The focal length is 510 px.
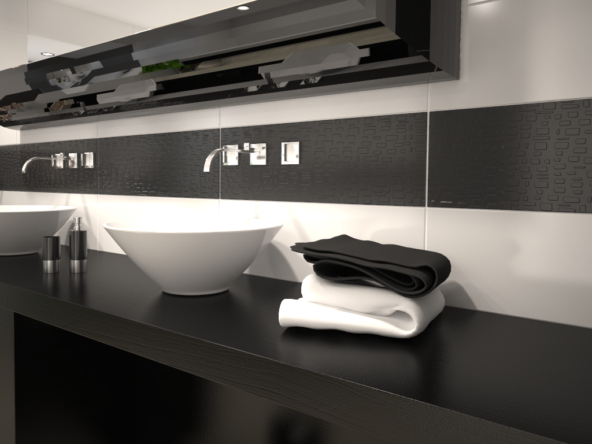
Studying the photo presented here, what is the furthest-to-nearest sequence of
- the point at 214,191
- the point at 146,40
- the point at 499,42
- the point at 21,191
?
the point at 21,191 → the point at 214,191 → the point at 146,40 → the point at 499,42

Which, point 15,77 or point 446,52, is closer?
point 446,52

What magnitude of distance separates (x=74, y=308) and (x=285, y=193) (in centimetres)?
77

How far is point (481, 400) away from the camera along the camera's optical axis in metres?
0.82

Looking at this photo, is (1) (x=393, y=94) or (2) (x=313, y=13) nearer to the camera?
(2) (x=313, y=13)

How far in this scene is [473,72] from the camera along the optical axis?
55.2 inches

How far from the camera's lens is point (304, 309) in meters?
1.18

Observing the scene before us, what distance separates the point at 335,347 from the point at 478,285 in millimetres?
541

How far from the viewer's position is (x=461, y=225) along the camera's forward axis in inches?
56.5

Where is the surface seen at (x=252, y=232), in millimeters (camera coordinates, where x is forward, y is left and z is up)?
(1448, 123, -76)

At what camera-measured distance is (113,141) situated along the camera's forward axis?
8.01 feet

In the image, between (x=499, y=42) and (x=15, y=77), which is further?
(x=15, y=77)

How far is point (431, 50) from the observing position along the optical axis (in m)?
1.33

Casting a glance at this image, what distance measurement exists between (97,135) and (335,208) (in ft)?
4.71

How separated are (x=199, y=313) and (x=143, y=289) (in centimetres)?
37

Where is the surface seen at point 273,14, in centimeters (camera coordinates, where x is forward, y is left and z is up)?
(150, 7, 56)

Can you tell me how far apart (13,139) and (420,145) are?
102 inches

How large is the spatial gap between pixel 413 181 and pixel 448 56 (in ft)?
1.20

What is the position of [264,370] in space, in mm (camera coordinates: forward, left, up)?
(1016, 62, -327)

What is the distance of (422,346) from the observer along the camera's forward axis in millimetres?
1094

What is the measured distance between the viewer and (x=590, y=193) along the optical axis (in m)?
1.24

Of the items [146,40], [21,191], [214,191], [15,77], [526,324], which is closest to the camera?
[526,324]

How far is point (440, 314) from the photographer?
136 centimetres
